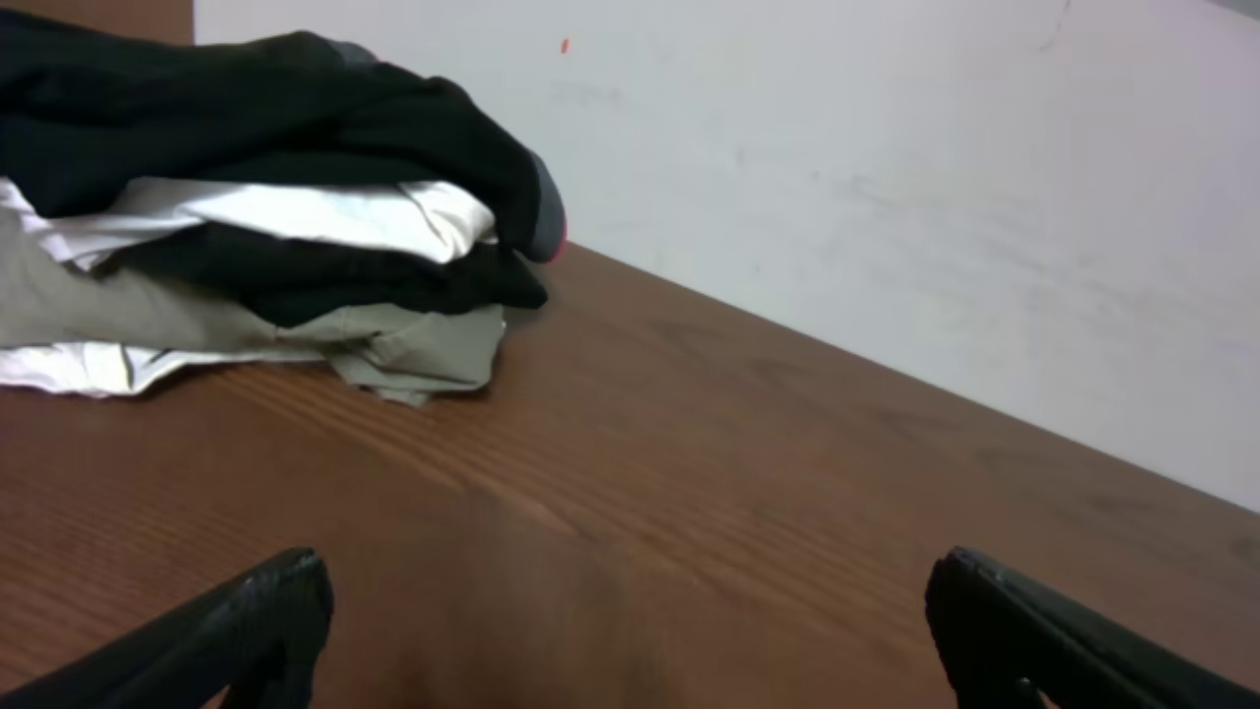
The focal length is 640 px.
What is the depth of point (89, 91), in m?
0.263
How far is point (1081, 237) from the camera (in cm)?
53.7
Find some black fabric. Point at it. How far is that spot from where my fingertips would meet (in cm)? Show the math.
Where the fingertips would meet: pixel (628, 582), depth: about 9.5 cm
Black fabric: pixel (296, 278), depth: about 30.6 cm
Ahead = object depth - fingertip depth = 30.6 - 9.5 = 21.1 cm
Right of the fingertips: about -16.2 cm
Down from the fingertips: about -7.1 cm
Straight-line distance = sqrt(ahead^2 + right^2 + down^2) = sqrt(21.1^2 + (-16.2)^2 + (-7.1)^2) = 27.5 cm
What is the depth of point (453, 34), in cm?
56.7
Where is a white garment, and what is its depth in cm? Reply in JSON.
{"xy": [426, 219], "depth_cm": 34.1}
